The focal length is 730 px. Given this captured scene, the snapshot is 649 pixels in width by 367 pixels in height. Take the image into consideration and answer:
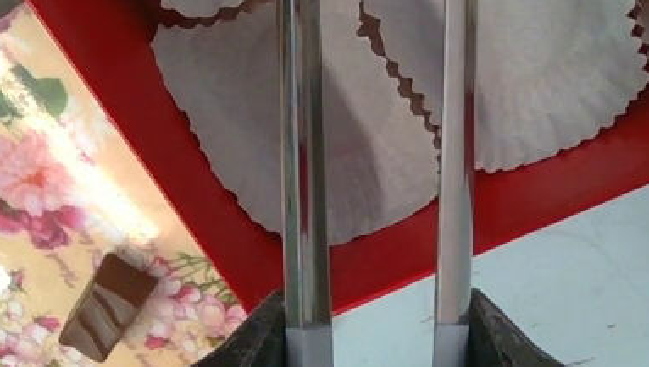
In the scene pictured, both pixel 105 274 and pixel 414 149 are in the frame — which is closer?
pixel 414 149

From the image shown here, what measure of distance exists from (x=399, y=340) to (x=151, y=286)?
94 millimetres

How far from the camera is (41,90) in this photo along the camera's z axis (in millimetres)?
245

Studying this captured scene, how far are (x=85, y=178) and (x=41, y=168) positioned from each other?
1.5 cm

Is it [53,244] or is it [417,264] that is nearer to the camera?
[417,264]

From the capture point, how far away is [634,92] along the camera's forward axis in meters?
0.204

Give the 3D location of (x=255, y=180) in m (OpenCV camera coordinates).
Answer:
(-0.021, -0.001, 0.233)

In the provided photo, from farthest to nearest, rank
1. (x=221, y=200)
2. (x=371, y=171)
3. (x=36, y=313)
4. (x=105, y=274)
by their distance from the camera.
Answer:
(x=36, y=313)
(x=105, y=274)
(x=371, y=171)
(x=221, y=200)

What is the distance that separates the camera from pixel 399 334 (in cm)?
27.4

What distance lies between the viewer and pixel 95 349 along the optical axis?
0.267 meters

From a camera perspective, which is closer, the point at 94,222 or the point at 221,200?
the point at 221,200

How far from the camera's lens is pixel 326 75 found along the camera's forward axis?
22.6 centimetres

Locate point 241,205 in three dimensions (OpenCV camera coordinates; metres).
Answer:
(-0.025, 0.007, 0.228)

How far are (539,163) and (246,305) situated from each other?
9.6cm

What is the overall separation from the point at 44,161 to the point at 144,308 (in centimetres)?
6.4

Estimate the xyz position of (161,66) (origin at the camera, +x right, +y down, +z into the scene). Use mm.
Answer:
(-47, -34, 221)

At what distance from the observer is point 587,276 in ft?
0.837

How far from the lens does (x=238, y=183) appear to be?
228 millimetres

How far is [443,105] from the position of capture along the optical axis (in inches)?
7.93

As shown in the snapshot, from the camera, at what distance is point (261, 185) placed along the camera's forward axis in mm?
233

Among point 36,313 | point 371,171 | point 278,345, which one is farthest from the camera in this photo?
point 36,313

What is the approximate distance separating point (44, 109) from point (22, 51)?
1.9 centimetres

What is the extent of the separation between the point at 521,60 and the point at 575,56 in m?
0.016
